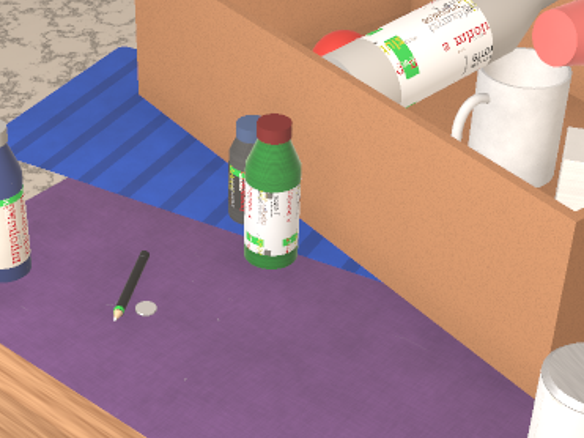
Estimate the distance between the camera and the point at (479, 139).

1.20m.

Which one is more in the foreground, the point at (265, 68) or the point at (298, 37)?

The point at (265, 68).

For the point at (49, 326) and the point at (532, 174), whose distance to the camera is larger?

The point at (532, 174).

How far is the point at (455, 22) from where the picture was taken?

1.12m.

